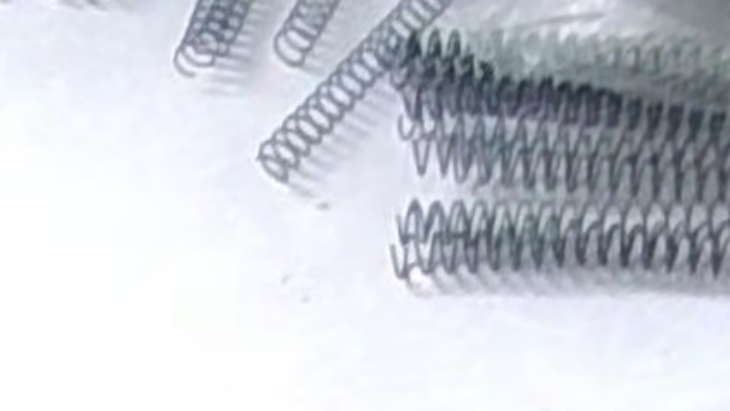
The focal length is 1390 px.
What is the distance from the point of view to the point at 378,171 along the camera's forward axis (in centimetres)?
43.1

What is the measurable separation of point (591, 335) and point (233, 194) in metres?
0.119

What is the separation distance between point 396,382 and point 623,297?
7.1cm

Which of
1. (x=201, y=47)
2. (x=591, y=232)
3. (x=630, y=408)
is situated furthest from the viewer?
(x=201, y=47)

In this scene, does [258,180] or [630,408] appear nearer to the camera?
[630,408]

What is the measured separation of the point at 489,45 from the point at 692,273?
92 mm

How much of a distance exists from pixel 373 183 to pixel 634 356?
0.095 m

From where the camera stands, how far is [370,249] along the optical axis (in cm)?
40.8

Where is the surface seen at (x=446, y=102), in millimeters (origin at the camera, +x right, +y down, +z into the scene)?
(26, -33, 448)

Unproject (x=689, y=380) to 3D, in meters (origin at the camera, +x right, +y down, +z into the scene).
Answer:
(0.086, 0.047, 0.377)

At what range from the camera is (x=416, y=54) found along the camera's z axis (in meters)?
0.463

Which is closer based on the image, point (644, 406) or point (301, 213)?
point (644, 406)

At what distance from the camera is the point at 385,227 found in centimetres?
40.7

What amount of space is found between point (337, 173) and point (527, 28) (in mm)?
74

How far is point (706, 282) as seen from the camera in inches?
15.77

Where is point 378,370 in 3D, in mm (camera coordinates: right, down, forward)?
(4, 45, 385)

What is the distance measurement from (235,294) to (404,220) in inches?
2.15

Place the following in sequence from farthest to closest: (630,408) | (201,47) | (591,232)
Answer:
(201,47), (591,232), (630,408)

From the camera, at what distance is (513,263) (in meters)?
0.405

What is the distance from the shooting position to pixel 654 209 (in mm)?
414

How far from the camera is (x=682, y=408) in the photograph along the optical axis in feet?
1.215

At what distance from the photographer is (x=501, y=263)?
406mm
